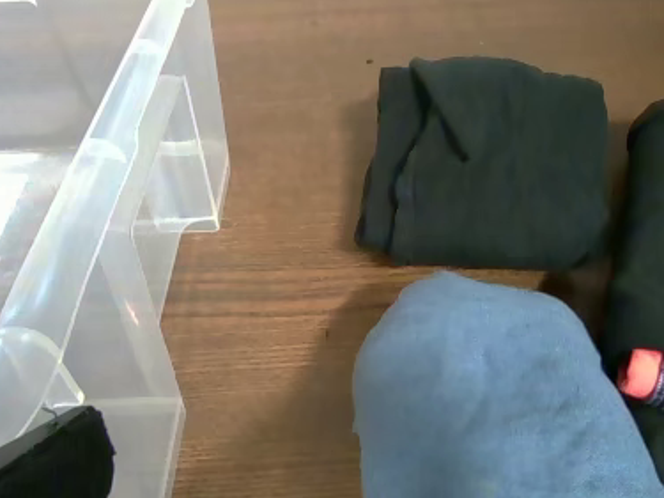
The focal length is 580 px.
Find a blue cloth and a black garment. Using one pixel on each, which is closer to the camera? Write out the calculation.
Blue cloth: pixel (507, 461), depth ≈ 15.4 cm
Black garment: pixel (484, 183), depth ≈ 27.7 cm
Depths: 15.4 < 27.7
Closer: blue cloth
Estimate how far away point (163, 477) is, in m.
0.219
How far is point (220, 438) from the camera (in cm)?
23.4
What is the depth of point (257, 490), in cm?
22.0
